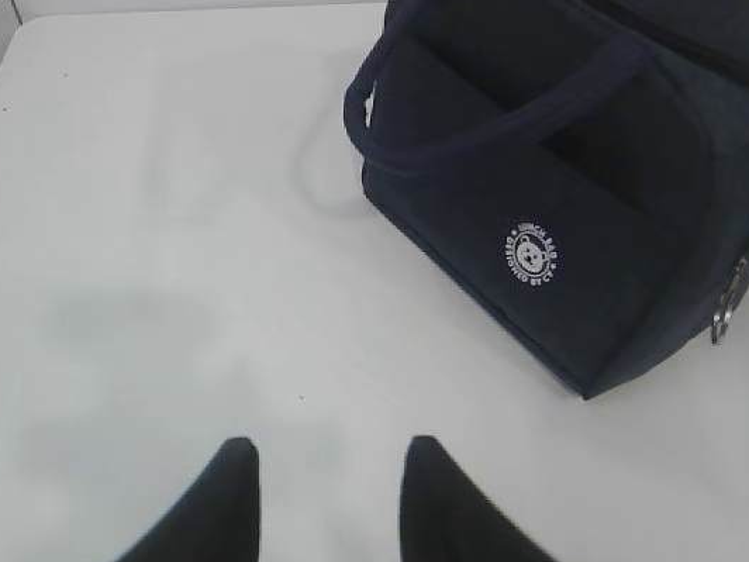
The forward offset of the lunch bag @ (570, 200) from the gripper's fingertips along the approach axis is two hundred twenty-nine millimetres.
The lateral correction needed for the lunch bag is to the right.
The up/down offset of the lunch bag from the tool axis, in the end effector's frame, is three millimetres up.
